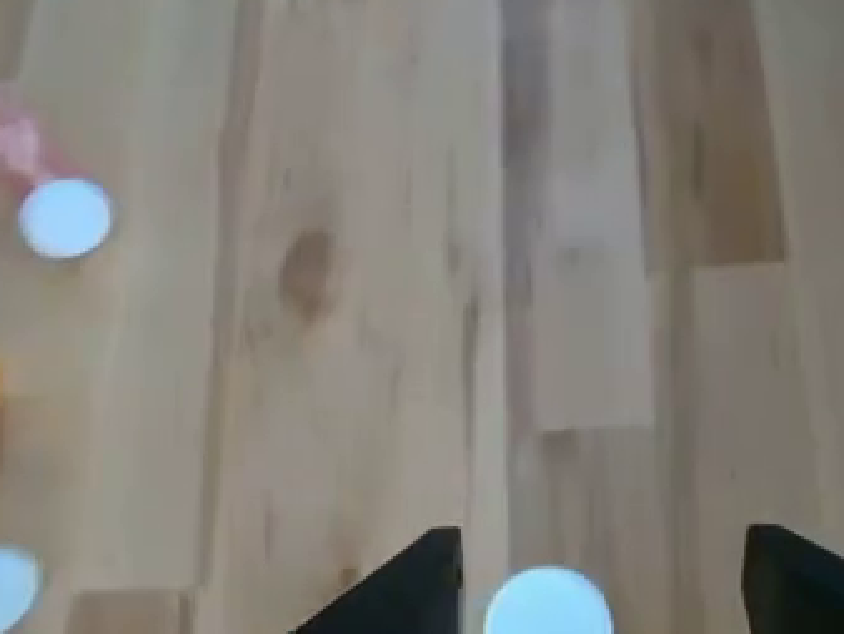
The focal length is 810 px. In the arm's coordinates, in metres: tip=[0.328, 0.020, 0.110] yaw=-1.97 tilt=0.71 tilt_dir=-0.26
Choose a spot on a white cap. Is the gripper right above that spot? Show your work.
White cap: pixel (549, 617)
Where the gripper would land: (630, 632)
Gap right in the image ≈ -0.015 m
Gap up in the image ≈ -0.002 m
Image right, in the arm's axes = (cos(yaw), sin(yaw)) = (cos(-1.97), sin(-1.97)) = (-0.389, -0.921)
Image up, in the arm's axes = (-sin(yaw), cos(yaw)) = (0.921, -0.389)
Move = gap right · image right + gap up · image up = -0.015 · (-0.389, -0.921) + (-0.002) · (0.921, -0.389) = (0.004, 0.015) m
Target = tip + move = (0.328, 0.020) + (0.004, 0.015) = (0.332, 0.035) m
Length of the move = √(0.004² + 0.015²) = 0.016 m
Lined up (within 0.02 m)? 0.016 < 0.02, so yes
